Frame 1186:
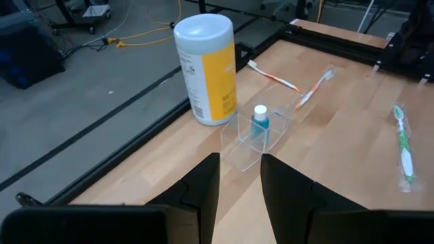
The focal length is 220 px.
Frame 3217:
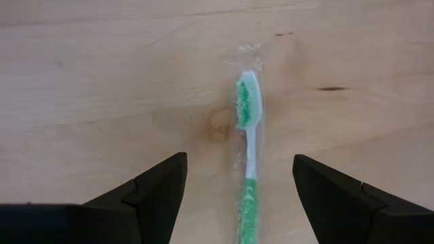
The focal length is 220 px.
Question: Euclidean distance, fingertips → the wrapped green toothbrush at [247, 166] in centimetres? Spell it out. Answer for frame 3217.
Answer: four centimetres

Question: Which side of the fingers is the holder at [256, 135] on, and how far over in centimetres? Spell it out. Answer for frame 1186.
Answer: six centimetres to the right

